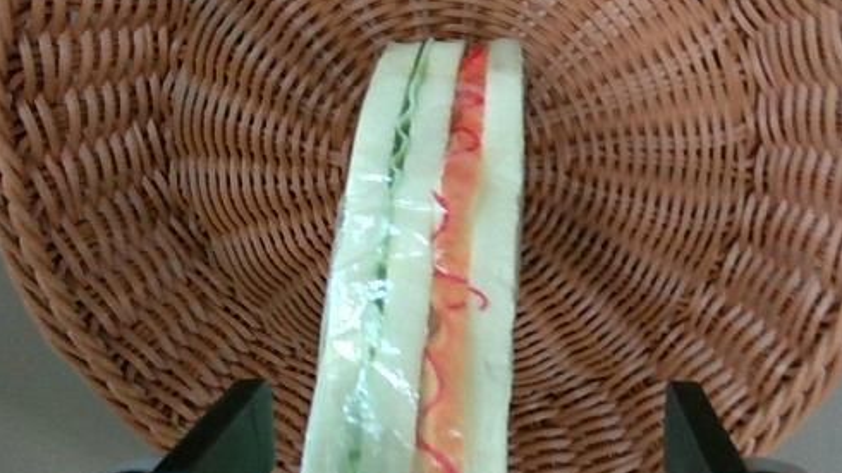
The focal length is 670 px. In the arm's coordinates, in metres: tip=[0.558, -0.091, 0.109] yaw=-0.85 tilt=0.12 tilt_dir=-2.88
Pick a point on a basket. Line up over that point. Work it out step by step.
Basket: pixel (743, 100)
Where the gripper would land: (475, 383)
Error right in the image ~ 0.088 m
Error up in the image ~ 0.056 m
Image right, in the arm's axes = (cos(yaw), sin(yaw)) = (cos(-0.85), sin(-0.85)) = (0.660, -0.751)
Image up, in the arm's axes = (-sin(yaw), cos(yaw)) = (0.751, 0.660)
Move = error right * image right + error up * image up = 0.088 * (0.660, -0.751) + 0.056 * (0.751, 0.660) = (0.100, -0.029) m
New position = tip + move = (0.558, -0.091) + (0.100, -0.029) = (0.658, -0.120) m
Distance to move = sqrt(0.100**2 + (-0.029)**2) = 0.104 m
Lined up to begin with (within 0.02 m)? 0.104 >= 0.02, so no
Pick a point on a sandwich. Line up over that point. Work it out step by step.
Sandwich: pixel (421, 324)
Where the gripper would land: (475, 383)
Error right in the image ~ -0.014 m
Error up in the image ~ 0.013 m
Image right, in the arm's axes = (cos(yaw), sin(yaw)) = (cos(-0.85), sin(-0.85)) = (0.660, -0.751)
Image up, in the arm's axes = (-sin(yaw), cos(yaw)) = (0.751, 0.660)
Move = error right * image right + error up * image up = -0.014 * (0.660, -0.751) + 0.013 * (0.751, 0.660) = (0.001, 0.019) m
New position = tip + move = (0.558, -0.091) + (0.001, 0.019) = (0.559, -0.072) m
Distance to move = sqrt(0.001**2 + 0.019**2) = 0.019 m
Lined up to begin with (within 0.02 m)? 0.019 < 0.02, so yes
